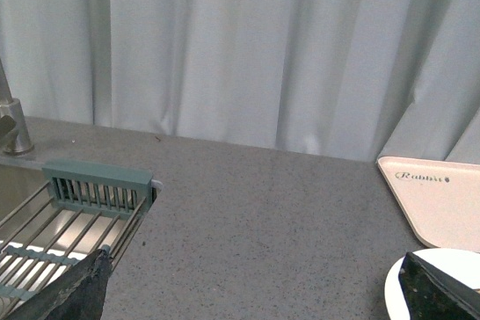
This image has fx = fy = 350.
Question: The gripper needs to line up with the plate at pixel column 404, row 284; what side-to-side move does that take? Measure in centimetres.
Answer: right: 4.1 cm

